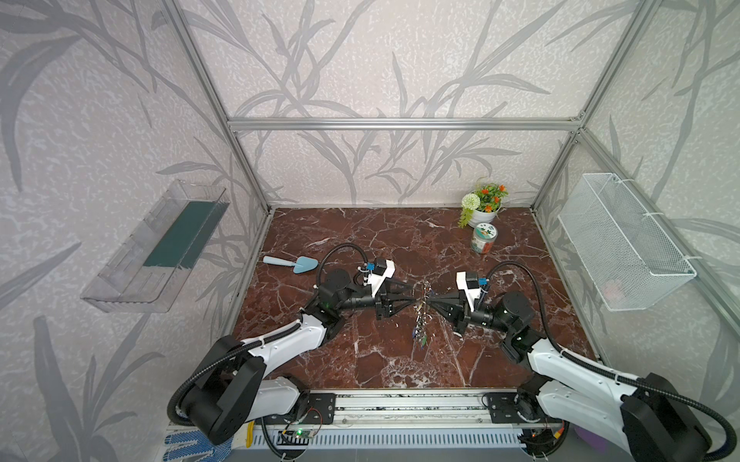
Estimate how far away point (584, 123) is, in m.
0.954
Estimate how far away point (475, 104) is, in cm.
94.6
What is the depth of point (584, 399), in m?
0.560
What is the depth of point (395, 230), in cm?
116.1
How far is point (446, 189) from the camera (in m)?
1.232
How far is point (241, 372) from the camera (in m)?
0.427
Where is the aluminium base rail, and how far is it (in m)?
(476, 420), 0.740 m
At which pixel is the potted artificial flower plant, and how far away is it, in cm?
(482, 205), 106.6 cm
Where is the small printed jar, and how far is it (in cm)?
(484, 235), 103.6 cm
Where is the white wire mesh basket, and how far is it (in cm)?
(624, 268), 79.6 cm
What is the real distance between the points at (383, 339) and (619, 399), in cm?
57.7
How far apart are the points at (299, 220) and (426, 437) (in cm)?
88.0
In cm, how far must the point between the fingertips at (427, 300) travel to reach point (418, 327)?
8.9
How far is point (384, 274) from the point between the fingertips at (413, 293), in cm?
11.1
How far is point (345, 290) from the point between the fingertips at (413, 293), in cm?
18.3
